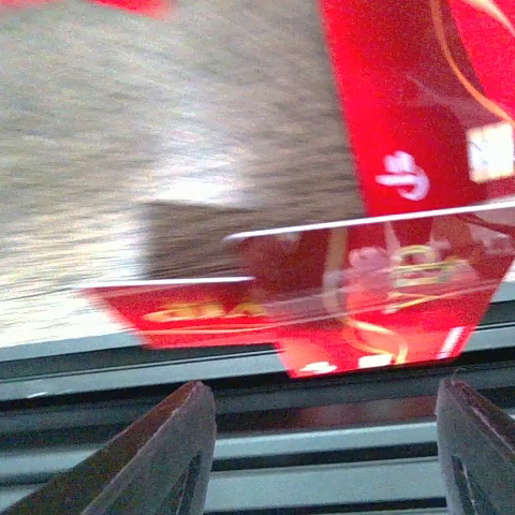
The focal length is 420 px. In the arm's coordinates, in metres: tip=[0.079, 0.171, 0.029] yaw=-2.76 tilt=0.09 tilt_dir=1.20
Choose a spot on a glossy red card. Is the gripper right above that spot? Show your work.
Glossy red card: at (476, 101)
Where the gripper would land: (330, 349)
Offset right in the image ≈ 0.028 m
Offset up in the image ≈ 0.063 m
Image right, in the arm's axes = (cos(yaw), sin(yaw)) = (cos(-2.76), sin(-2.76)) = (-0.928, -0.372)
Image up, in the arm's axes = (-sin(yaw), cos(yaw)) = (0.372, -0.928)
Move = offset right × image right + offset up × image up = 0.028 × (-0.928, -0.372) + 0.063 × (0.372, -0.928) = (-0.003, -0.069) m
Goal = tip + move = (0.079, 0.171) + (-0.003, -0.069) = (0.076, 0.102) m
Distance to move = √((-0.003)² + (-0.069)²) = 0.069 m
Lined up (within 0.02 m)? 0.069 ≥ 0.02, so no
